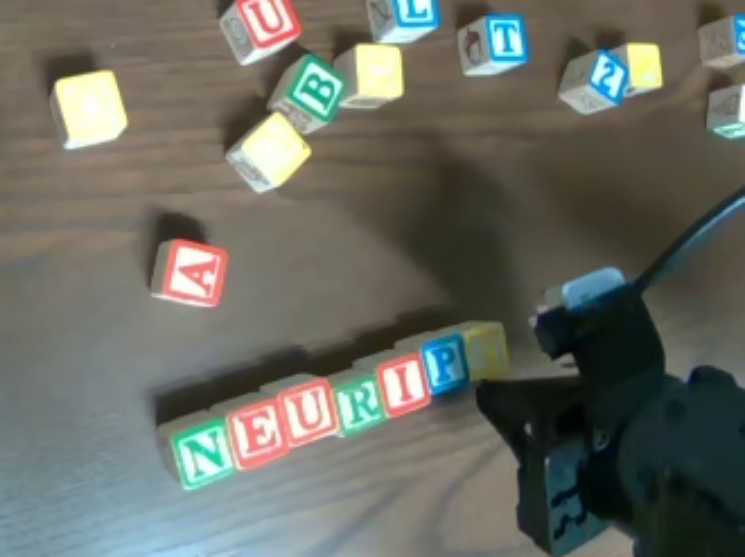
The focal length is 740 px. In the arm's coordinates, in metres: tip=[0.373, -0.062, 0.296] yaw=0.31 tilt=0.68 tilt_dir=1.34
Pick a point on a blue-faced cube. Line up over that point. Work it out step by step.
Blue-faced cube: at (402, 12)
Spot straight below the gripper: (44, 368)
Offset right in the image ~ 0.193 m
Offset up in the image ~ 0.208 m
Image right, in the arm's axes = (cos(yaw), sin(yaw)) = (cos(0.31), sin(0.31)) = (0.952, 0.305)
Image up, in the arm's axes = (-sin(yaw), cos(yaw)) = (-0.305, 0.952)
Move = offset right * image right + offset up * image up = 0.193 * (0.952, 0.305) + 0.208 * (-0.305, 0.952) = (0.120, 0.257) m
Target = tip + move = (0.373, -0.062) + (0.120, 0.257) = (0.493, 0.195) m
Distance to move = sqrt(0.120**2 + 0.257**2) = 0.284 m
Already lined up (within 0.02 m)? 0.284 >= 0.02, so no
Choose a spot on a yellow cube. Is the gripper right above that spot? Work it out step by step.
Yellow cube: at (86, 107)
Spot straight below the gripper: (44, 368)
Offset right in the image ~ 0.012 m
Offset up in the image ~ 0.130 m
Image right, in the arm's axes = (cos(yaw), sin(yaw)) = (cos(0.31), sin(0.31)) = (0.952, 0.305)
Image up, in the arm's axes = (-sin(yaw), cos(yaw)) = (-0.305, 0.952)
Move = offset right * image right + offset up * image up = 0.012 * (0.952, 0.305) + 0.130 * (-0.305, 0.952) = (-0.028, 0.127) m
Target = tip + move = (0.373, -0.062) + (-0.028, 0.127) = (0.345, 0.065) m
Distance to move = sqrt((-0.028)**2 + 0.127**2) = 0.130 m
Lined up (within 0.02 m)? 0.130 >= 0.02, so no
